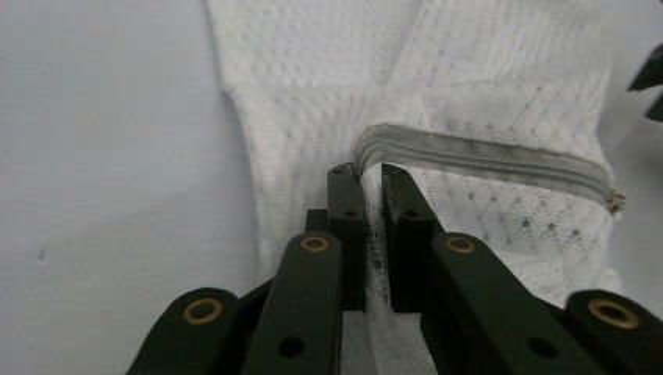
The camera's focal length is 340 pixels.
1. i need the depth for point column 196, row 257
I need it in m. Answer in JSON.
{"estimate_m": 0.105}
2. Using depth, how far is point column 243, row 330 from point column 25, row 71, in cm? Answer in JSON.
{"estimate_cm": 10.7}
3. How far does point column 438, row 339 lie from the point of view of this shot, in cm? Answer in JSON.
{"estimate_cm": 7.0}
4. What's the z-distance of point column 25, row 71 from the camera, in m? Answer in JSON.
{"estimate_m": 0.103}
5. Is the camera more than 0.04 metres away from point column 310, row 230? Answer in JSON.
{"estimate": true}
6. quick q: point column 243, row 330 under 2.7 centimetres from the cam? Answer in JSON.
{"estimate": false}
